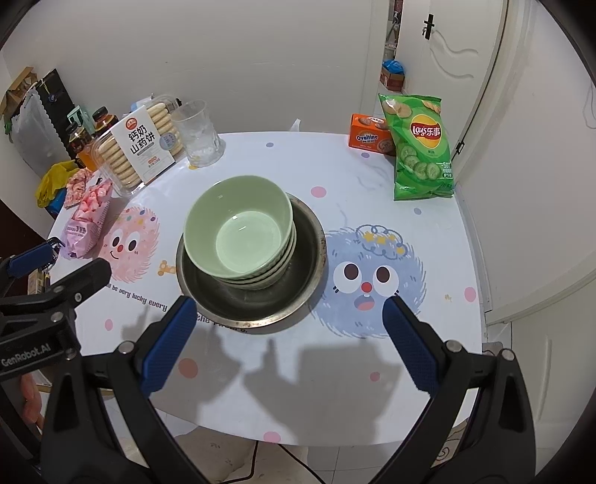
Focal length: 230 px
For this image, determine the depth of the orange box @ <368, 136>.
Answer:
38.0 cm
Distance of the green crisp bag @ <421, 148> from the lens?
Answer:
30.1 cm
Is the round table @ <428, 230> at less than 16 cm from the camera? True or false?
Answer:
false
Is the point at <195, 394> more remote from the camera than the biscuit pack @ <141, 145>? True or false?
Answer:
false
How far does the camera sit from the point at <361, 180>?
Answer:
37.3 cm
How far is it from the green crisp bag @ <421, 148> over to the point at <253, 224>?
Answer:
28.4 cm
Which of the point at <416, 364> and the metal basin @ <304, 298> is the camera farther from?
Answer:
the metal basin @ <304, 298>
